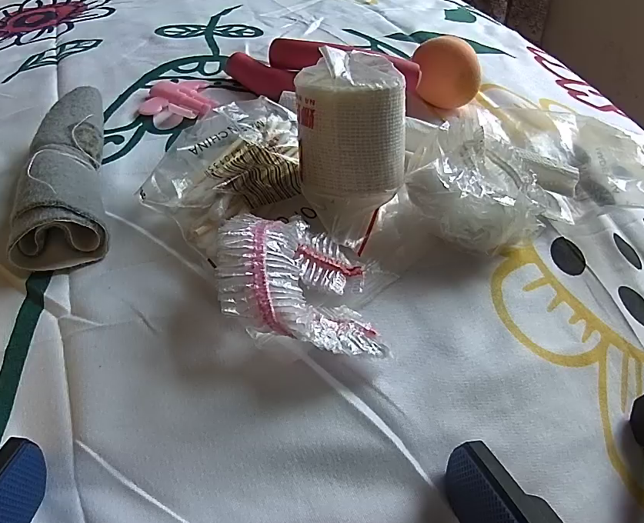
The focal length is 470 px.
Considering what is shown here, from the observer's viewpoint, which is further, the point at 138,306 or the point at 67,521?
the point at 138,306

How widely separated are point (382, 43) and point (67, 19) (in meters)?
0.243

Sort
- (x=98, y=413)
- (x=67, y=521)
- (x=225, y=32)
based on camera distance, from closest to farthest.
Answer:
(x=67, y=521) → (x=98, y=413) → (x=225, y=32)

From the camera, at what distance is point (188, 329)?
12.8cm

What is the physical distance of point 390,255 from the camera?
158 millimetres

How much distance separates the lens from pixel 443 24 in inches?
14.34

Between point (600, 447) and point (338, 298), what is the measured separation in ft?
0.317

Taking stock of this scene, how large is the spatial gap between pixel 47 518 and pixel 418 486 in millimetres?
91

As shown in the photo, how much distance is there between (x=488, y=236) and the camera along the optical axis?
0.156m

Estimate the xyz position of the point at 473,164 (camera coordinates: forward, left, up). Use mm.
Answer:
(158, -54, 34)

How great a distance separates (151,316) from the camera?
12.9cm

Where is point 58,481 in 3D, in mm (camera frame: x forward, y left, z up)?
(91, 62, -53)

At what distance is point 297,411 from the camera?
0.379 ft

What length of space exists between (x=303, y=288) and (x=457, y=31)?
320 millimetres

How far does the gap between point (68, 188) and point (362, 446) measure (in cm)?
11.6

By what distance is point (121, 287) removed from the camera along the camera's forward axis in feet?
0.441

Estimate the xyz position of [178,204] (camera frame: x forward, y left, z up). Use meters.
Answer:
(0.147, 0.045, 0.019)

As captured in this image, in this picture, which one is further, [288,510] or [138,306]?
[138,306]

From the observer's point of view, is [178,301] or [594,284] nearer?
[178,301]

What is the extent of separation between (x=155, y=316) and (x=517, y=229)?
12.5cm

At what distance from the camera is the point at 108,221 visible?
0.153 metres

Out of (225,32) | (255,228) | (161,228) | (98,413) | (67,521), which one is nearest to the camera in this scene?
(67,521)

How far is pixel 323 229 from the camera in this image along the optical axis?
15.5 cm
